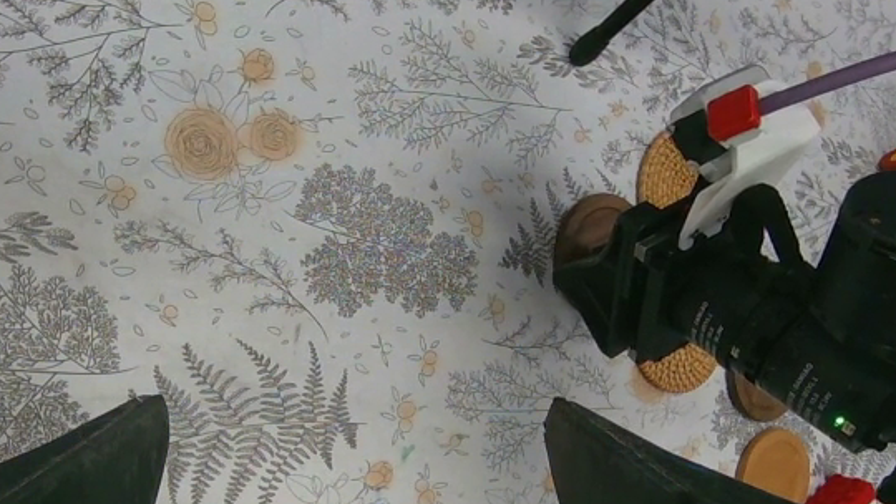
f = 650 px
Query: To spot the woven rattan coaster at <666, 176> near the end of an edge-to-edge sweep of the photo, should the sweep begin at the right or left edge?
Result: Left.
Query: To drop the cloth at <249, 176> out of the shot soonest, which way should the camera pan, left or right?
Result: Right.
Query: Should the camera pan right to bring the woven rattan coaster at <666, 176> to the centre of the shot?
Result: Yes.
